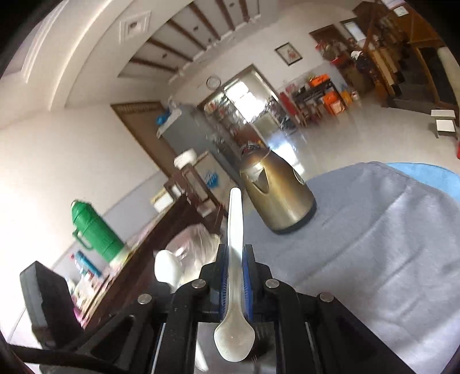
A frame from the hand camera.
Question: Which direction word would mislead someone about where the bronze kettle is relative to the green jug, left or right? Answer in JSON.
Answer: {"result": "left"}

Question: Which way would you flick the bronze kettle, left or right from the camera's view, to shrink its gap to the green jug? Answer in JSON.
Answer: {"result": "left"}

